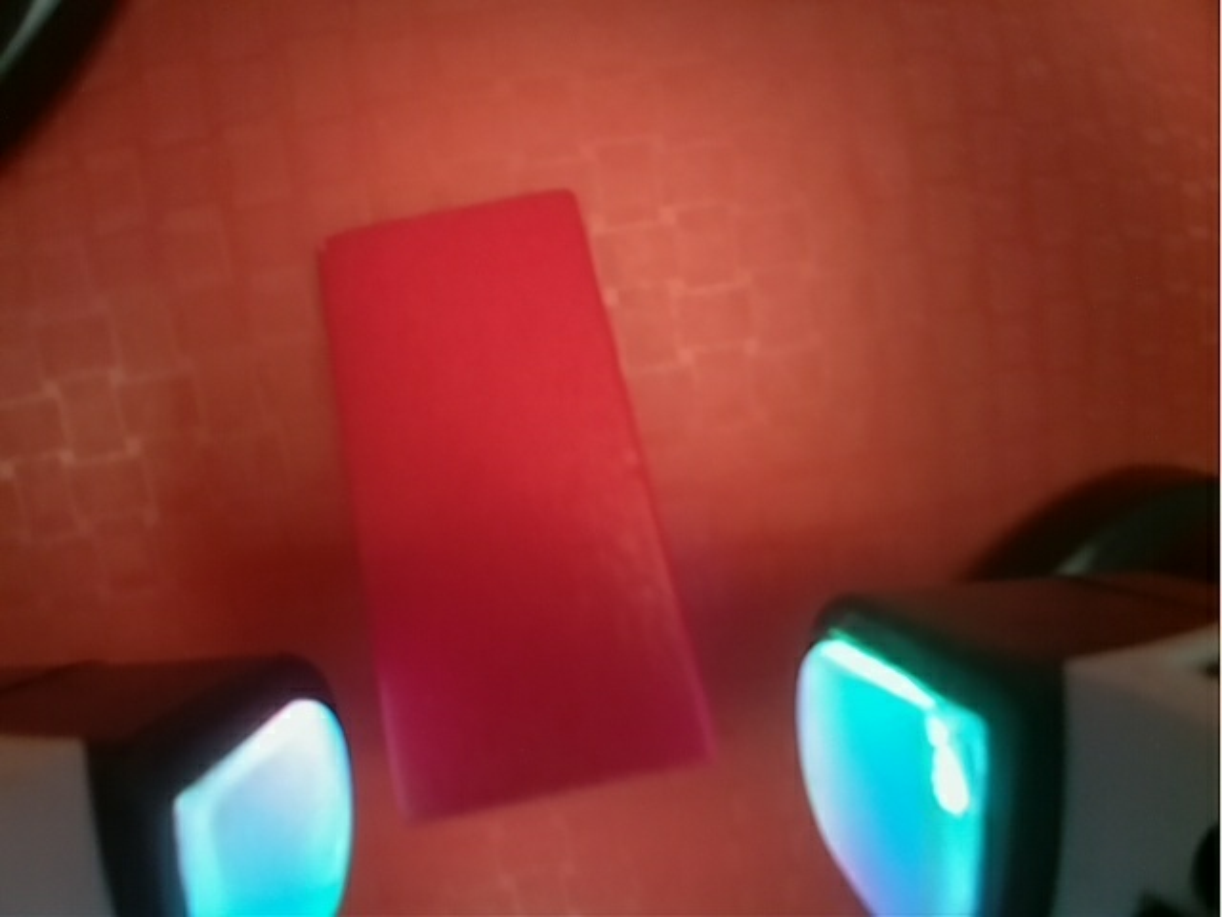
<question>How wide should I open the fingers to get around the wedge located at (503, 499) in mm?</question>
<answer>28</answer>
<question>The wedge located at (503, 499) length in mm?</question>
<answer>58</answer>
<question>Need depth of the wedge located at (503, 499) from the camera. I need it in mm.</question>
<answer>60</answer>
